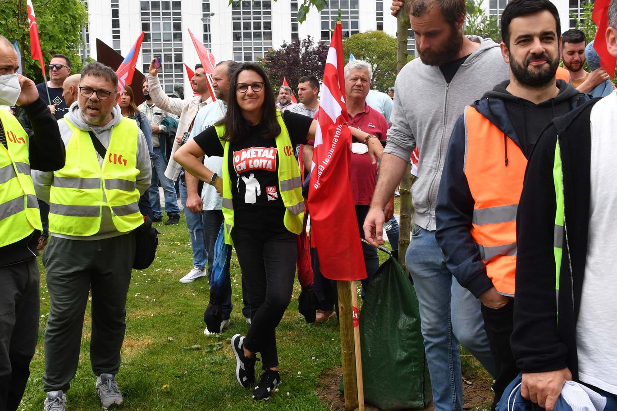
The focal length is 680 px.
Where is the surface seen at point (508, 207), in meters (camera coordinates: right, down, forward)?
(0.87, 0.01, 3.01)

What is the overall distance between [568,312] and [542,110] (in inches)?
42.5

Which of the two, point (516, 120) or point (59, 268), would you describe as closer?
point (516, 120)

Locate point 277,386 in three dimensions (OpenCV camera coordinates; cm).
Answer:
(-24, 137, 516)

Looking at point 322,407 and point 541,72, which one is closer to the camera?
point 541,72

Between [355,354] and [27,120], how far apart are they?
8.47ft

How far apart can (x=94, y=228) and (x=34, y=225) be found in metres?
0.80

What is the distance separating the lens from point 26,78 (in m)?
3.65

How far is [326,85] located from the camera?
4481 millimetres

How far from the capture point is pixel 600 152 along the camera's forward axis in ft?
7.44

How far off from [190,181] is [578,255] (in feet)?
14.4

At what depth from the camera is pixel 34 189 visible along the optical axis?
4049 millimetres

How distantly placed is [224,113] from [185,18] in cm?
6964

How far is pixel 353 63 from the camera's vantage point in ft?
22.7

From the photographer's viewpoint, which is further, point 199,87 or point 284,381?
point 199,87

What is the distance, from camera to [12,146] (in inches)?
150

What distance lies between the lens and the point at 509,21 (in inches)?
124

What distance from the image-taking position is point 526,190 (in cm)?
246

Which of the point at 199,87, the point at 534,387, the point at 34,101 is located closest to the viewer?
the point at 534,387

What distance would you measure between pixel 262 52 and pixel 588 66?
225 ft

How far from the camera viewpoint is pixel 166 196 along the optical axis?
13214 mm

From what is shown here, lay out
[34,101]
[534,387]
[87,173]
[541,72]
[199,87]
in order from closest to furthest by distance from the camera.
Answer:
1. [534,387]
2. [541,72]
3. [34,101]
4. [87,173]
5. [199,87]

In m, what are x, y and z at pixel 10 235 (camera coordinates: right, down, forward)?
(-1.64, 0.16, 3.67)
